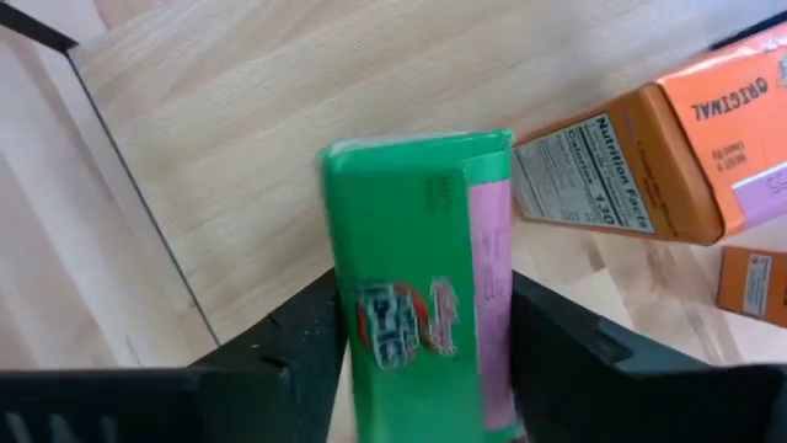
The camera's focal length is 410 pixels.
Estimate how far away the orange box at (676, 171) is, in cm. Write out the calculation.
Real size ~ 4.0 cm
Endpoints: (641, 88), (708, 244)
Apparent size = sqrt((708 - 641)**2 + (244 - 88)**2) = 170 px
Distance from the camera = focal length * real size / apparent size = 410 * 4.0 / 170 = 9.6 cm
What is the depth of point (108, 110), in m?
0.208
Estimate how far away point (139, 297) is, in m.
0.252
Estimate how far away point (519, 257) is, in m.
0.260
